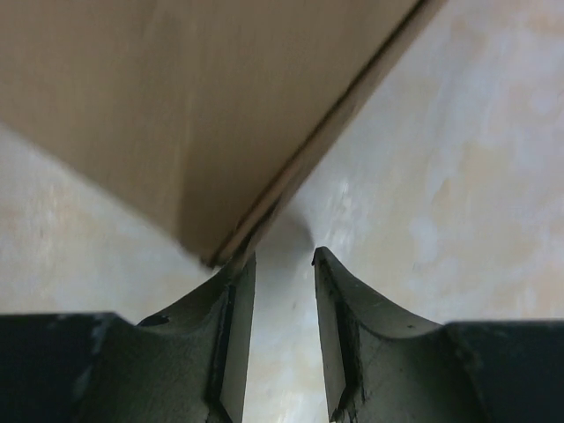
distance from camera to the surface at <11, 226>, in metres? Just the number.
0.134
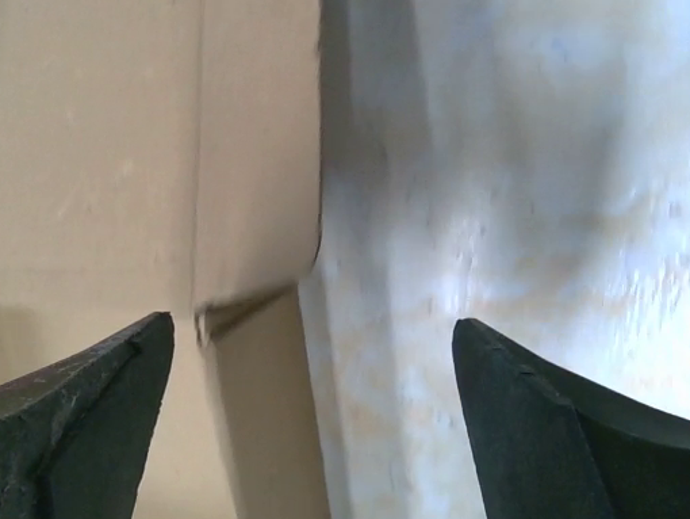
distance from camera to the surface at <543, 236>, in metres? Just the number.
0.182
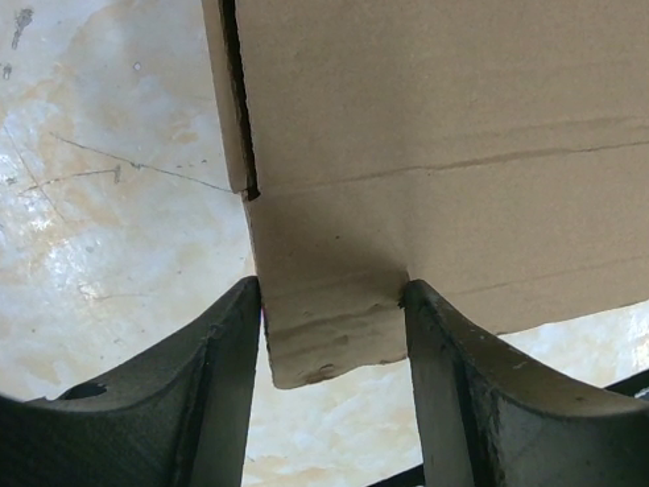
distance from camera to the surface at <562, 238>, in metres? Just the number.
0.156
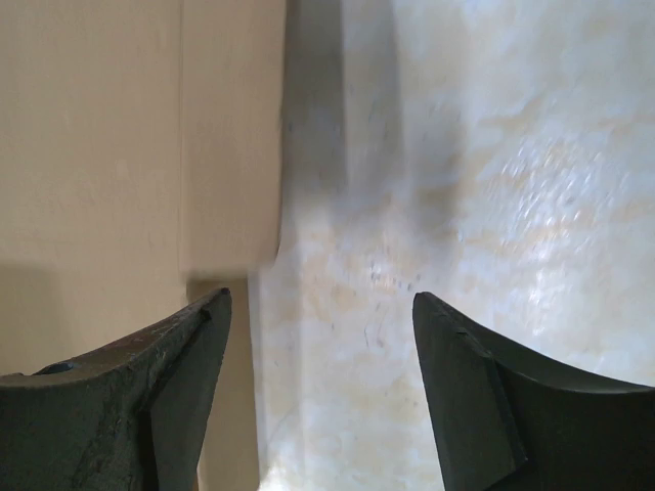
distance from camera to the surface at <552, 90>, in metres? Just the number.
0.177
